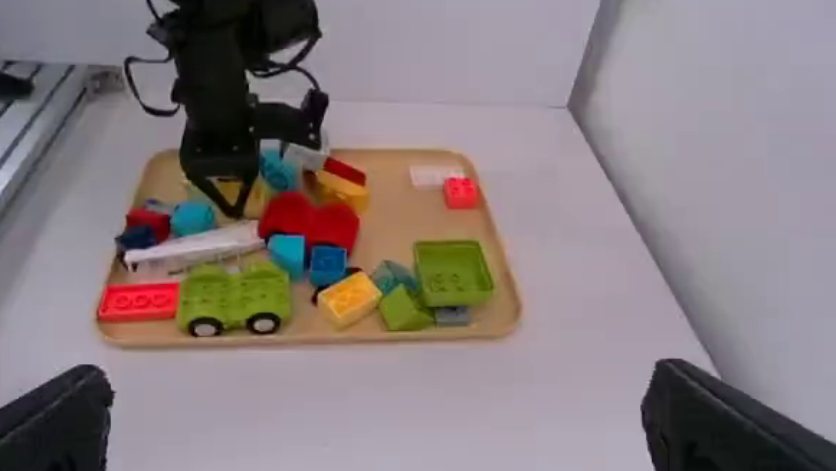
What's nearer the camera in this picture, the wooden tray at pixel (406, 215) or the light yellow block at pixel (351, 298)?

light yellow block

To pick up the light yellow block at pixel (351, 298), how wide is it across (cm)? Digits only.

3.7

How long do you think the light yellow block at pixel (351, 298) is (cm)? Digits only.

5.3

